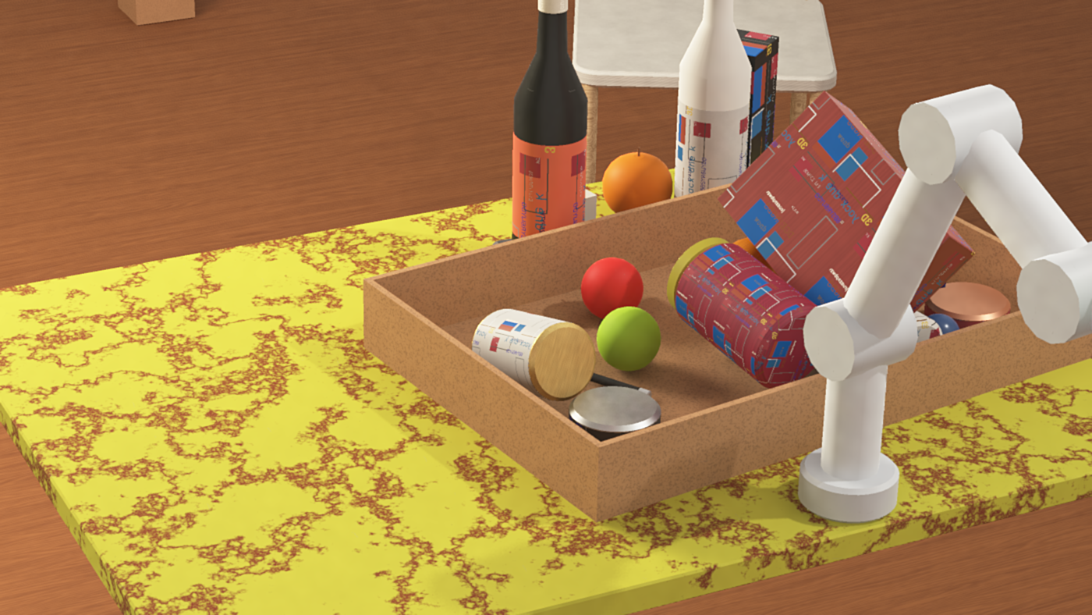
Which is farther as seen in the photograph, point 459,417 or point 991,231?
point 991,231

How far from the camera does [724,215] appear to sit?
2802 millimetres

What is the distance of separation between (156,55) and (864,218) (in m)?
3.430

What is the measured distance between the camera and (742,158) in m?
2.817

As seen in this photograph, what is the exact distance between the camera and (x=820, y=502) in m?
2.309

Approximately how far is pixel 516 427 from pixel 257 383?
11.49 inches

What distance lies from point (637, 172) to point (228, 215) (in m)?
2.186

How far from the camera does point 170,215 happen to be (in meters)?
4.914

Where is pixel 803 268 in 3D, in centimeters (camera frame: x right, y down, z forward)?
(24.3, -3.7, 249.3)

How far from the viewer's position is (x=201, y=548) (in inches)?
88.70

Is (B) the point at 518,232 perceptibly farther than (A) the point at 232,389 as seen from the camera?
Yes

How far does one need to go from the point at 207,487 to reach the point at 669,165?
2.915 metres

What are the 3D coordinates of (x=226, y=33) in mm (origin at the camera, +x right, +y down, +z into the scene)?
(-705, -605, 5807)

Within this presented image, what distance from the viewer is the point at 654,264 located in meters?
2.772

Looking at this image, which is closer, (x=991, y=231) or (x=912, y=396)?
(x=912, y=396)

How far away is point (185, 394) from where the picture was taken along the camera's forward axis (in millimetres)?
2505

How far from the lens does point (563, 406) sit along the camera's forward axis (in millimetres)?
2492
